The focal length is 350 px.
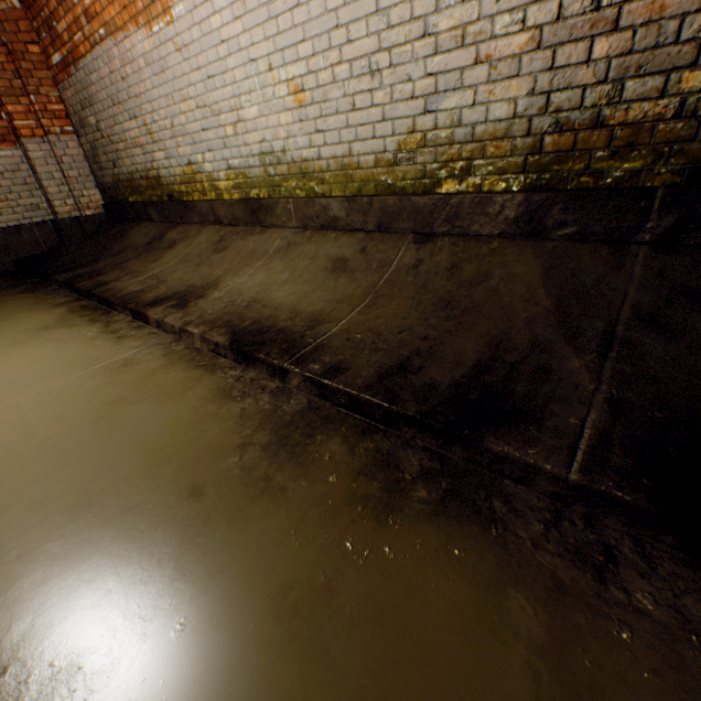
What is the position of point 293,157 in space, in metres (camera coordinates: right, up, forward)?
(-0.48, 1.65, 2.99)

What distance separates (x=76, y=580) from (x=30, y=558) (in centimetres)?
22

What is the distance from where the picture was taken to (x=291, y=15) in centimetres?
245

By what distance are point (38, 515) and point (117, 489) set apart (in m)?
0.26

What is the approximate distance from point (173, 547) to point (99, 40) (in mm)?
5455

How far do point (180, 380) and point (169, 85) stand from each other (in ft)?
11.1

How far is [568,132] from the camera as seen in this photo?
182cm

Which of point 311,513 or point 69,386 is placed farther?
point 69,386

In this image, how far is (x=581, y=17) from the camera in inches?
63.3

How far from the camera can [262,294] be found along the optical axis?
8.43ft

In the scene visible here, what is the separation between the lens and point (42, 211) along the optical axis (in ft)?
18.1

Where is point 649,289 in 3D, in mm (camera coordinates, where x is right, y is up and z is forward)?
(1321, 271, 1555)

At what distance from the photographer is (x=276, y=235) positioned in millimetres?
3158

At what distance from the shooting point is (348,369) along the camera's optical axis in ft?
5.38

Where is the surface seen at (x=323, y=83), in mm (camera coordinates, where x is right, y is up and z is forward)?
(-193, 1923, 2528)

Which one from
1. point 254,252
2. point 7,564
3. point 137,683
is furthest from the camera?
point 254,252

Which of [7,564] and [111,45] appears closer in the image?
[7,564]

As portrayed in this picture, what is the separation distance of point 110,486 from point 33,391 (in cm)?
118

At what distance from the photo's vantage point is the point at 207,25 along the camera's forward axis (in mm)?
2930

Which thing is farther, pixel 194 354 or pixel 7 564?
pixel 194 354

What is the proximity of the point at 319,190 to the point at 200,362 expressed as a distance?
178 centimetres

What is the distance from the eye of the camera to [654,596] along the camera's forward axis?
0.85 meters

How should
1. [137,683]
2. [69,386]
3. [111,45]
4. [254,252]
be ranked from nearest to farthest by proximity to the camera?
[137,683] → [69,386] → [254,252] → [111,45]
